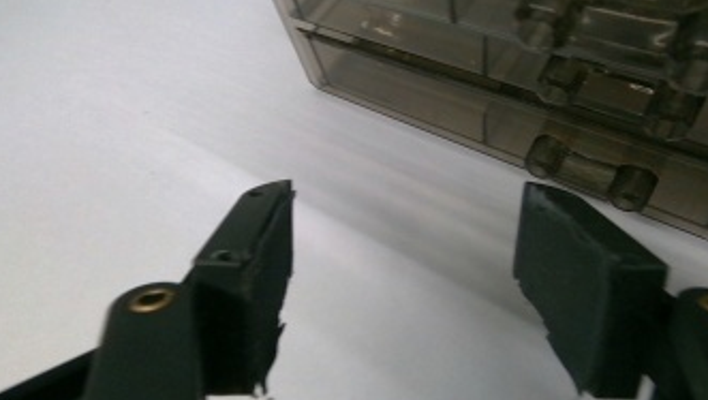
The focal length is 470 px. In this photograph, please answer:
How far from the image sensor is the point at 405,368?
141 millimetres

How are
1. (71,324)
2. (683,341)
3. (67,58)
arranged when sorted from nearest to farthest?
(683,341) < (71,324) < (67,58)

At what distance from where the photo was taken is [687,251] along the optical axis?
0.14m

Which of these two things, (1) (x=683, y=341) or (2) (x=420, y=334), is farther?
(2) (x=420, y=334)

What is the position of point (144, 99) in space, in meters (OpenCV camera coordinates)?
(-0.104, -0.050, 0.230)

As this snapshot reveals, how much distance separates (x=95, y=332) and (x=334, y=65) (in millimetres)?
135

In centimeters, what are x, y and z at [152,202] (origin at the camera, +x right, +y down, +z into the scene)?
(-8.5, 0.1, 19.7)

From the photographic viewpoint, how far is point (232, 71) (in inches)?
8.77

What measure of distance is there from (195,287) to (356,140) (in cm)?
12.3

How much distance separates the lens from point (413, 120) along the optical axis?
18.0 cm

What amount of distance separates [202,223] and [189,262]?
0.052 feet

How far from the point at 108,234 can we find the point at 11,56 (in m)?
0.17

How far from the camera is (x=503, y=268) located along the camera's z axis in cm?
14.7

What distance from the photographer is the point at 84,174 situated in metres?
0.22

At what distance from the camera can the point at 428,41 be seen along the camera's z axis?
138 millimetres

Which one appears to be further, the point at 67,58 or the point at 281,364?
the point at 67,58

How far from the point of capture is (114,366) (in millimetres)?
56

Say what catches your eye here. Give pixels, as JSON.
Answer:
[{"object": "drawer box", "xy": [570, 60]}]
